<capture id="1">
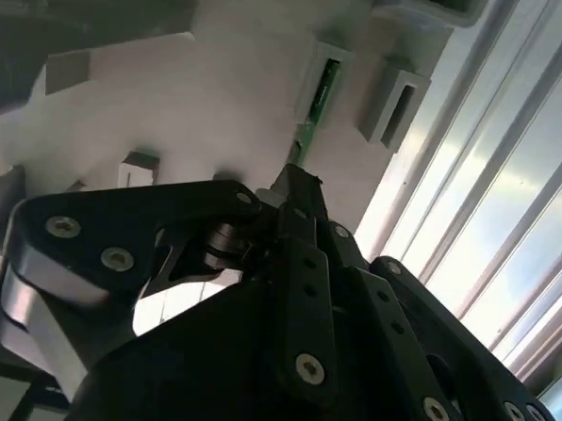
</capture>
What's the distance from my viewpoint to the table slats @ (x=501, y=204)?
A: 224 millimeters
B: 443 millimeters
A: 224 millimeters
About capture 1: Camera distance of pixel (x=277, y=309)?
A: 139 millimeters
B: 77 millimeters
B: 77 millimeters
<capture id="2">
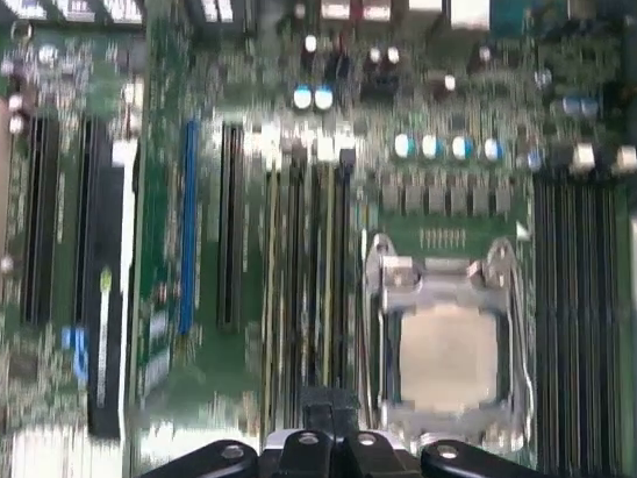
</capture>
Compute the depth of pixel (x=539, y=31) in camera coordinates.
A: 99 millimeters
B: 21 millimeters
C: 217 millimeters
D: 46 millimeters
C: 217 millimeters
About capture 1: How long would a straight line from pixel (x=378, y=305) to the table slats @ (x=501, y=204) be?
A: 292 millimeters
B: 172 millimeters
B: 172 millimeters
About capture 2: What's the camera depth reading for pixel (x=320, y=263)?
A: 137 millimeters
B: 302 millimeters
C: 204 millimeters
C: 204 millimeters
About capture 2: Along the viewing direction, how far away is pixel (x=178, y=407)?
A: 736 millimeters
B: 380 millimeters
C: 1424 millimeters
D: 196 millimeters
D: 196 millimeters
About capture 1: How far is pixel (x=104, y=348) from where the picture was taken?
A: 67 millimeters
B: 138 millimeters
A: 67 millimeters
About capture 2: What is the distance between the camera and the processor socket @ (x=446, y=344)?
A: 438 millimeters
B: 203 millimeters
B: 203 millimeters
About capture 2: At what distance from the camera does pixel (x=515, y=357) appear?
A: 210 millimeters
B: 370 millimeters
A: 210 millimeters
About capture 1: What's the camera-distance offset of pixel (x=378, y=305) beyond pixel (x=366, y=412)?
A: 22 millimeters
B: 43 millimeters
A: 22 millimeters
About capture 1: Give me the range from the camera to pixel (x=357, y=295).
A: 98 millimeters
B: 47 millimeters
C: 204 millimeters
A: 98 millimeters
